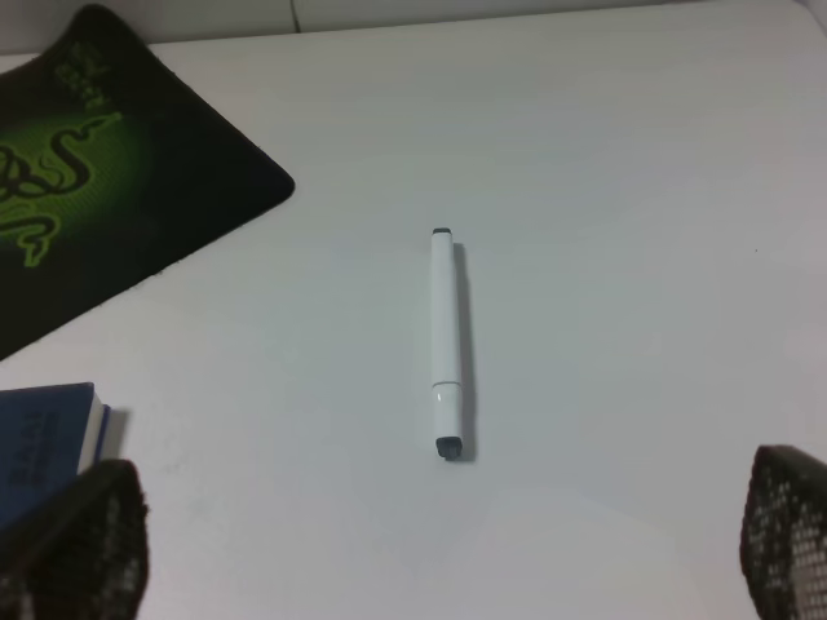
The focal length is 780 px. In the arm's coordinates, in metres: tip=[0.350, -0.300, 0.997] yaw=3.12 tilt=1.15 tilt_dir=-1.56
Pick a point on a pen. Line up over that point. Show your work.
Pen: pixel (442, 341)
Going straight down, the gripper lands: below the image
Offset right in the image ≈ 0.007 m
Offset up in the image ≈ 0.225 m
Image right, in the arm's axes = (cos(yaw), sin(yaw)) = (cos(3.12), sin(3.12)) = (-1.000, 0.022)
Image up, in the arm's axes = (-sin(yaw), cos(yaw)) = (-0.022, -1.000)
Move = offset right · image right + offset up · image up = 0.007 · (-1.000, 0.022) + 0.225 · (-0.022, -1.000) = (-0.012, -0.225) m
New position = tip + move = (0.350, -0.300) + (-0.012, -0.225) = (0.338, -0.525) m
Length of the move = √((-0.012)² + (-0.225)²) = 0.225 m
Lined up to begin with (within 0.02 m)? 0.225 ≥ 0.02, so no
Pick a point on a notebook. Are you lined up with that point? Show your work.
Notebook: pixel (45, 433)
Going straight down, the gripper lands: below the image
Offset right in the image ≈ -0.197 m
Offset up in the image ≈ 0.173 m
Image right, in the arm's axes = (cos(yaw), sin(yaw)) = (cos(3.12), sin(3.12)) = (-1.000, 0.022)
Image up, in the arm's axes = (-sin(yaw), cos(yaw)) = (-0.022, -1.000)
Move = offset right · image right + offset up · image up = -0.197 · (-1.000, 0.022) + 0.173 · (-0.022, -1.000) = (0.193, -0.177) m
New position = tip + move = (0.350, -0.300) + (0.193, -0.177) = (0.543, -0.477) m
Length of the move = √(0.193² + (-0.177)²) = 0.262 m
Lined up (within 0.02 m)? 0.262 ≥ 0.02, so no
